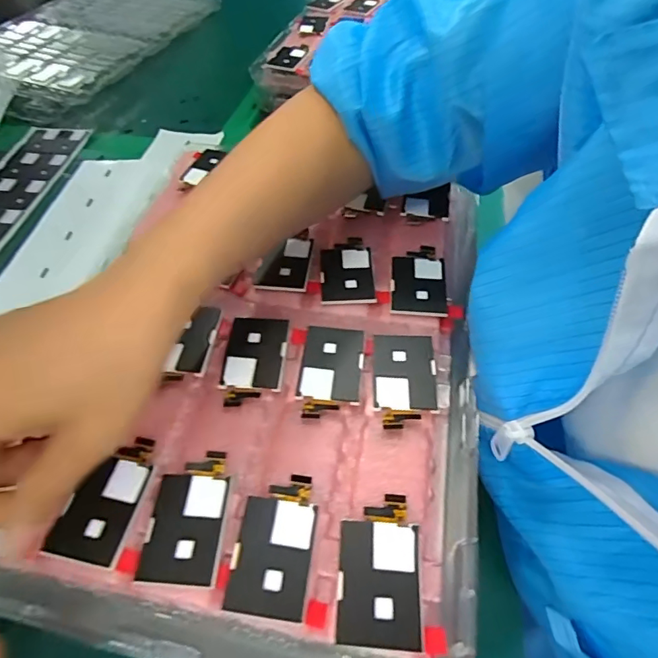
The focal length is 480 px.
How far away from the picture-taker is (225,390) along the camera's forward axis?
271mm

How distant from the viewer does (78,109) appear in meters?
0.549

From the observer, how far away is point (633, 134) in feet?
0.533

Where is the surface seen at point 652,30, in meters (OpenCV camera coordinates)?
(0.108, -0.100, 0.153)

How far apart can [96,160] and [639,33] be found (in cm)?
50.6

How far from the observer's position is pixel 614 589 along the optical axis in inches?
7.76

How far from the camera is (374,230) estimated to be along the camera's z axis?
0.344 m

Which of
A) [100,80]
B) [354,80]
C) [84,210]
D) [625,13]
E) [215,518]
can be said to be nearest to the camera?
[625,13]

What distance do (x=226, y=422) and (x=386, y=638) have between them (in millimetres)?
122

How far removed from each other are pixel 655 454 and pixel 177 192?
13.54 inches

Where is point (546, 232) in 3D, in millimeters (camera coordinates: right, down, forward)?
(92, -41, 201)

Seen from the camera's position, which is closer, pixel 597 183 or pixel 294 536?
pixel 597 183

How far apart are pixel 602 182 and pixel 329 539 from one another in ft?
0.628

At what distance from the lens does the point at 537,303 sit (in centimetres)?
21.4

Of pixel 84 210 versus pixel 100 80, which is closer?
pixel 84 210

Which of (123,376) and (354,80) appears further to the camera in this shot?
(354,80)

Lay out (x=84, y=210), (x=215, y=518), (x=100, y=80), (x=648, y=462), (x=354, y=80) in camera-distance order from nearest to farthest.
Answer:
(x=648, y=462) → (x=215, y=518) → (x=354, y=80) → (x=84, y=210) → (x=100, y=80)

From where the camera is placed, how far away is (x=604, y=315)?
0.193 meters

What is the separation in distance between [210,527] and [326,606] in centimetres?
6.1

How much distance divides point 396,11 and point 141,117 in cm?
41.8

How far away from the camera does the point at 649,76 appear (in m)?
0.157

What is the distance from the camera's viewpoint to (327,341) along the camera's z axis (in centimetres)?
28.4

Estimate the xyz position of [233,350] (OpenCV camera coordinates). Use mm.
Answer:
(-57, 12, 283)
